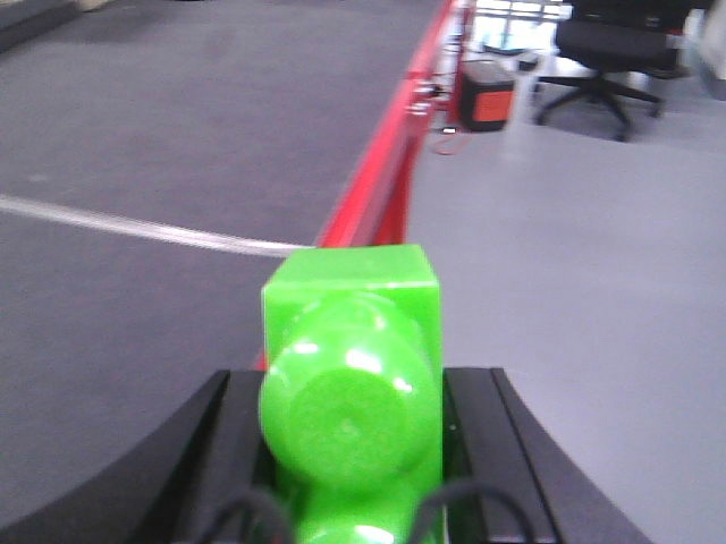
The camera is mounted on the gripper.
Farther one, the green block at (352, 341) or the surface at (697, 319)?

The surface at (697, 319).

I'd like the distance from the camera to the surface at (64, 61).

Approximately 116.7 centimetres.

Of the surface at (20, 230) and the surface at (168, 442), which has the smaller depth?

The surface at (168, 442).

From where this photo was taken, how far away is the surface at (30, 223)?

Approximately 70.5 centimetres.

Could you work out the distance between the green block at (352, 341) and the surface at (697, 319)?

Approximately 196.7 centimetres.

